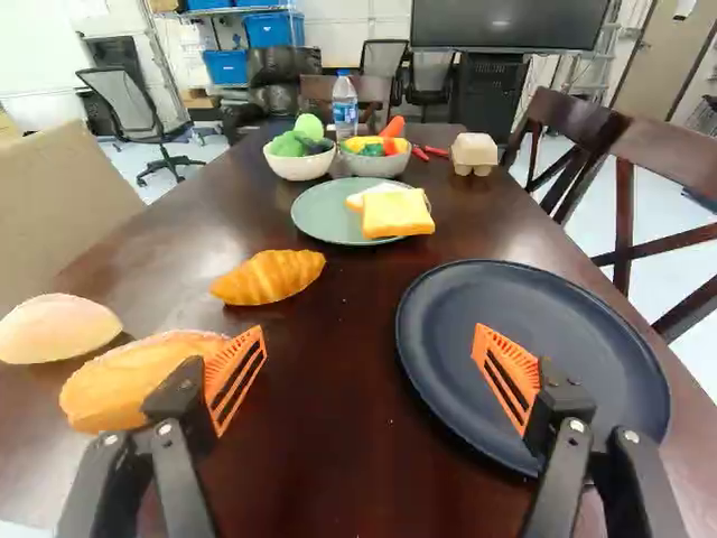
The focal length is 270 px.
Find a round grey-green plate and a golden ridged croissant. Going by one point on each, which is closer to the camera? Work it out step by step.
Round grey-green plate: pixel (320, 213), depth ≈ 49.8 cm
Golden ridged croissant: pixel (270, 278), depth ≈ 32.2 cm
Comparison: 32.2 < 49.8
Closer: golden ridged croissant
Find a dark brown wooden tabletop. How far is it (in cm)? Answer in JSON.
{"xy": [335, 447], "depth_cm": 21.2}
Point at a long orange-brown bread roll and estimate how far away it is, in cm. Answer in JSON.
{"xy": [129, 387], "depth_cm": 19.2}
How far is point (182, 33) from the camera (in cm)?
257.3
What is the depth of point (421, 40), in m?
2.73
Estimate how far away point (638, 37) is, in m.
2.87
